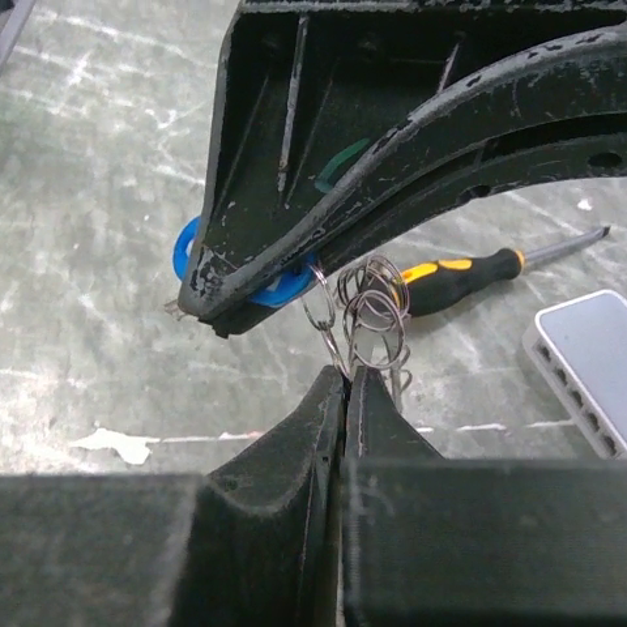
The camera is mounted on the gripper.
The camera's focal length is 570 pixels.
Q: Give the straight-line distance between the yellow-and-black screwdriver and the tool tip. Reply in plain English.
A: That's about 7.4 inches.
